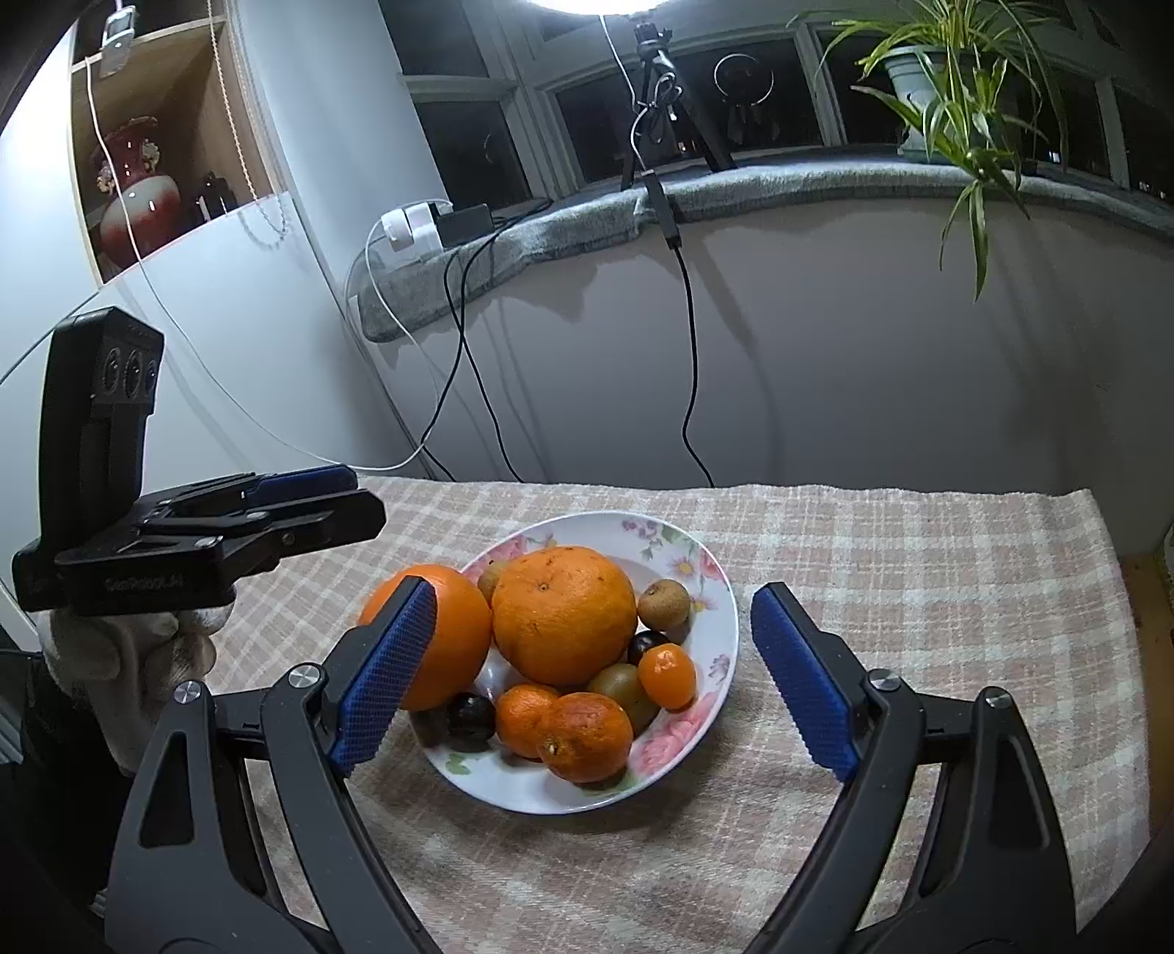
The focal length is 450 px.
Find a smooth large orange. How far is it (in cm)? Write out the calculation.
Location: (564, 604)
Endpoints: (492, 616), (636, 616)
Size in the image = 636 - 492 = 144 px
Physical size ≈ 6.7 cm
Distance = focal length · physical size / size in the image = 450 · 6.7 / 144 = 20.9 cm
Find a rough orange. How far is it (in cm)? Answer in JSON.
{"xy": [585, 730], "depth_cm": 14.5}
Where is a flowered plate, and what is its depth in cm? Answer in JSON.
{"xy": [650, 548], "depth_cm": 25.2}
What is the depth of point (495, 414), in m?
0.582
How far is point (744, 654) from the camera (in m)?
0.205
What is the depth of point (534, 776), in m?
0.164
